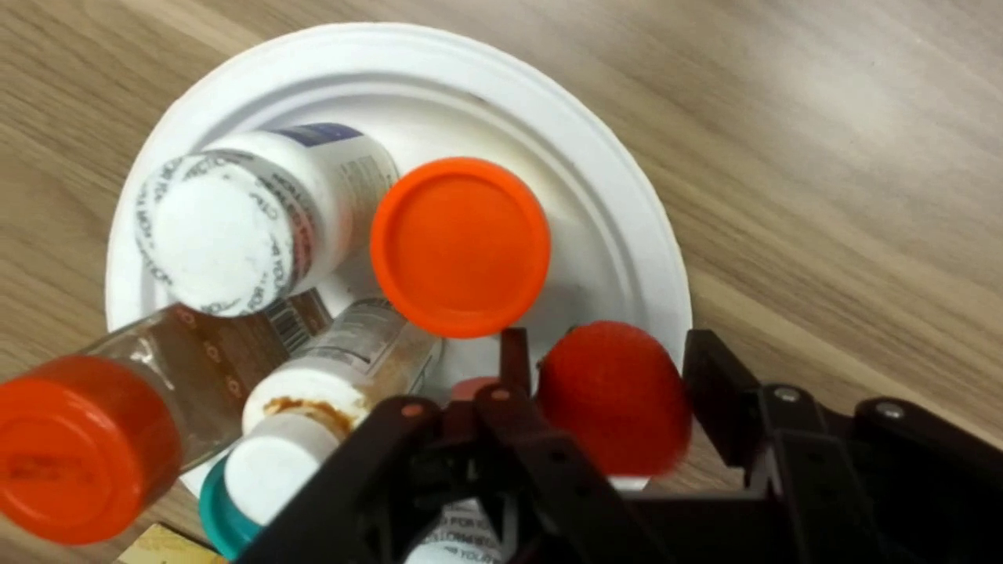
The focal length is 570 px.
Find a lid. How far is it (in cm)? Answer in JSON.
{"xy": [461, 233], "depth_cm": 15.9}
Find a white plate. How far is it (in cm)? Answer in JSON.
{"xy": [447, 99], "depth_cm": 18.7}
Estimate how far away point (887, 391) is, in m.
0.213
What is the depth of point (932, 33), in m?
0.180
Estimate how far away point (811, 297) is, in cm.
20.7
